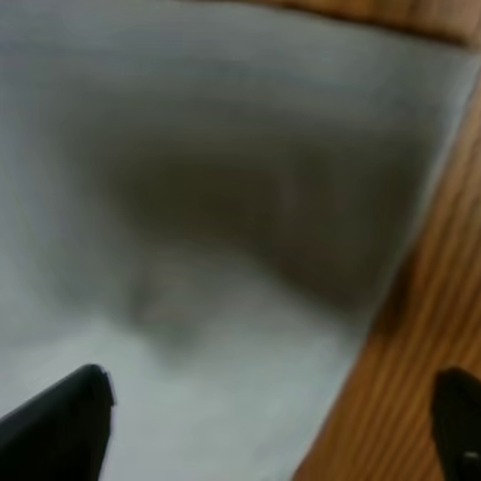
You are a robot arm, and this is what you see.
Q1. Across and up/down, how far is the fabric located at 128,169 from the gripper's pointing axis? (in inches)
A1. 1.0 inches left, 1.8 inches up

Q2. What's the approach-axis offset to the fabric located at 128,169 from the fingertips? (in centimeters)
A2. approx. 0.8 centimeters

